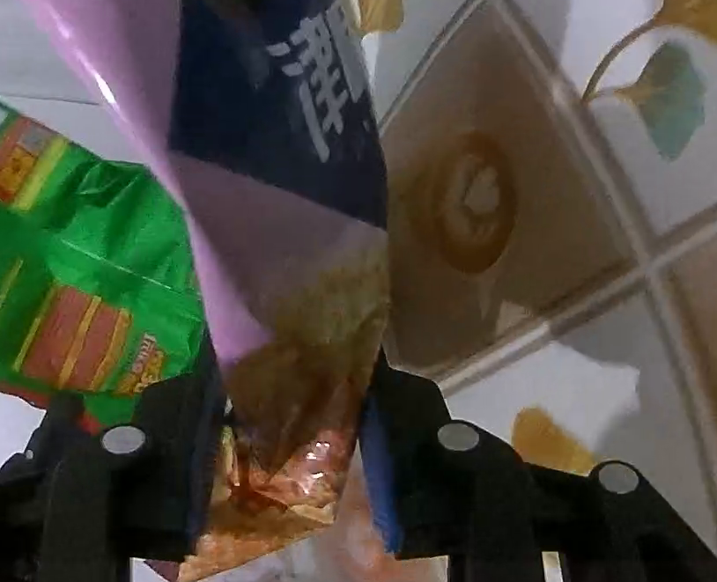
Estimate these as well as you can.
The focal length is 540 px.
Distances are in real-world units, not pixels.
> Point x=268, y=448 is how far from point x=649, y=452?
Approx. 3.3 inches.
> Find the depth of point x=446, y=257.
Approx. 6.6 inches.
> Which object has the greater depth, point x=559, y=216 or point x=268, y=448?
Point x=559, y=216.
> What depth does the camera see point x=587, y=464 at?
Approx. 4.7 inches.
> Guess how far point x=542, y=5 is from the lens.
Approx. 5.3 inches.
> How far off is point x=649, y=452 from whoever took this picture?
Approx. 4.2 inches.
> How far off is point x=311, y=438 from whoever took this picture?
Approx. 4.1 inches.
